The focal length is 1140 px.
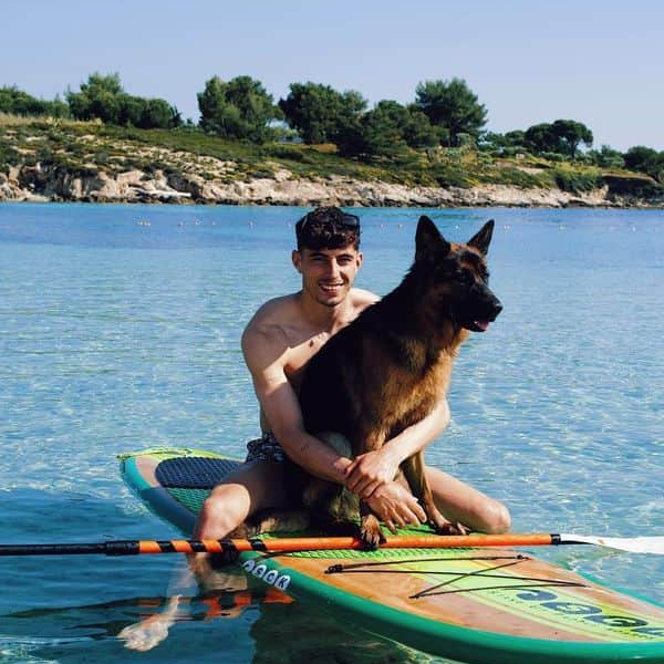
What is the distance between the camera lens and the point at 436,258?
507 cm

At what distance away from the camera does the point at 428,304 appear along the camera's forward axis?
5128 millimetres

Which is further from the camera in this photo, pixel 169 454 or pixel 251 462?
pixel 169 454

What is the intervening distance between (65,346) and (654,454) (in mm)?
8792

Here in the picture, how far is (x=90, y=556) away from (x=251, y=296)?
1717 centimetres

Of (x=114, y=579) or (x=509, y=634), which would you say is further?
(x=114, y=579)

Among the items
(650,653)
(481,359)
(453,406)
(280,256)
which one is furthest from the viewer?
(280,256)

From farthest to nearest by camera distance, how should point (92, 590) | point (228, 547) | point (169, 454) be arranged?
point (169, 454) → point (92, 590) → point (228, 547)

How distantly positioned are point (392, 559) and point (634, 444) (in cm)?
594

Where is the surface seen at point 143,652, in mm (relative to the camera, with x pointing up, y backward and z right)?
(-1522, -5471, -893)

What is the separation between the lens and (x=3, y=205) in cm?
7238

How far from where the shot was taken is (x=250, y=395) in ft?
41.7

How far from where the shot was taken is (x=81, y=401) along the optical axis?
39.5 ft

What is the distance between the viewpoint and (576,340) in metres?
18.0

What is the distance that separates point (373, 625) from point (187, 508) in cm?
217

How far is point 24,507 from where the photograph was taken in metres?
8.15

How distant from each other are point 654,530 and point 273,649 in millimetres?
3446

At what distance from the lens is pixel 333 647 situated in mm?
5496

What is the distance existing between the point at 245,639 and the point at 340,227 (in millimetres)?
2056

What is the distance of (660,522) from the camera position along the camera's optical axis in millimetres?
7993

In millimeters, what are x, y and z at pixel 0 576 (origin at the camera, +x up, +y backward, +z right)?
(-1406, -6680, -1905)

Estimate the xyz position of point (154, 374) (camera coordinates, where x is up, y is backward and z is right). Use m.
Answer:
(-0.51, -13.87, -2.13)

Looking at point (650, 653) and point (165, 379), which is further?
point (165, 379)
